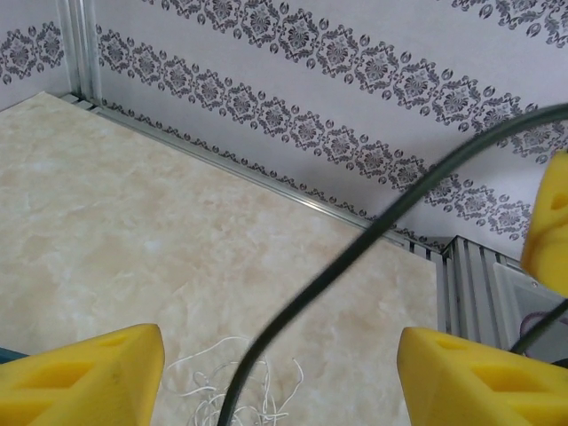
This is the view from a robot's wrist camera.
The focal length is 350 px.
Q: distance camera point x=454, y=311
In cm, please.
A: 49.2 cm
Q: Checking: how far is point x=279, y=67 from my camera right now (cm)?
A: 52.5 cm
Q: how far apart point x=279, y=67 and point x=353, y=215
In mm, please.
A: 281 mm
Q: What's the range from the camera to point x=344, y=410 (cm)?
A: 35.2 cm
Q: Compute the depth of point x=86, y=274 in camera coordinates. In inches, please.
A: 15.0 in
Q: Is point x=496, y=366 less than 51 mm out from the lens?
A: no
